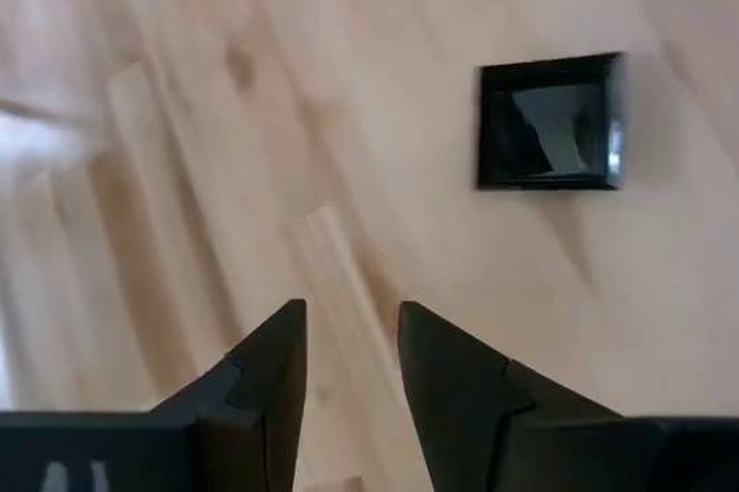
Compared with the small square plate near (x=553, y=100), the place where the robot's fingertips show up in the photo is lower.
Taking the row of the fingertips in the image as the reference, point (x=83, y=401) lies below it.
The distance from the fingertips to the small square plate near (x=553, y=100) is 17.5 centimeters.
